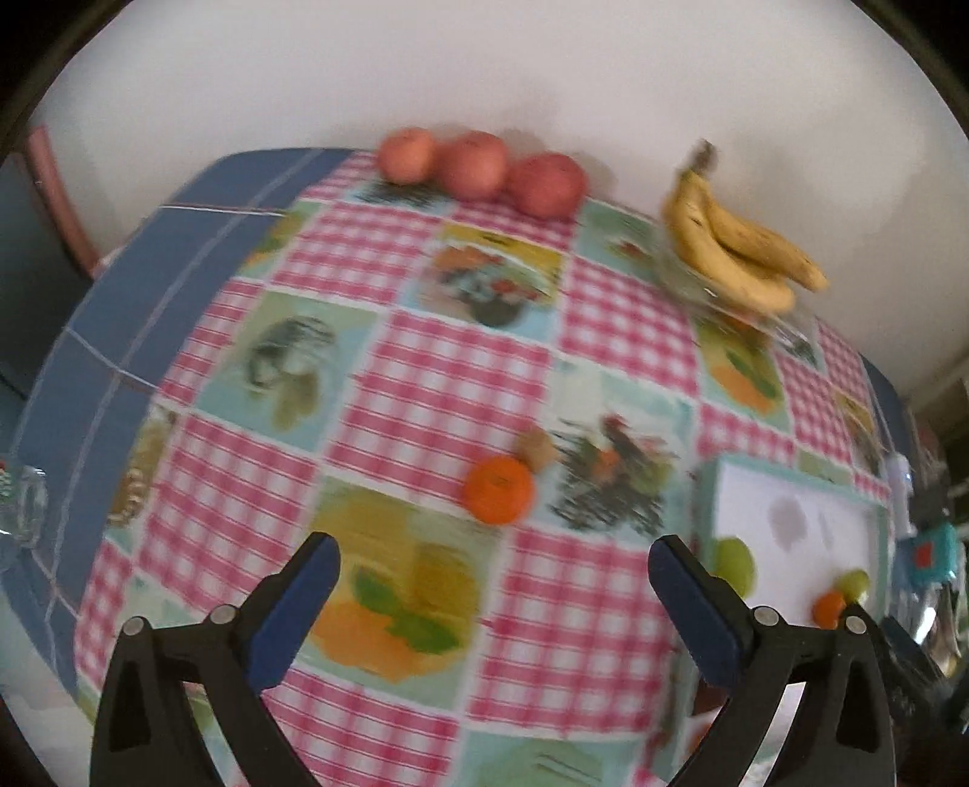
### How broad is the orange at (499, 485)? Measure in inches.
1.5

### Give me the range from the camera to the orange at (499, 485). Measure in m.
0.192

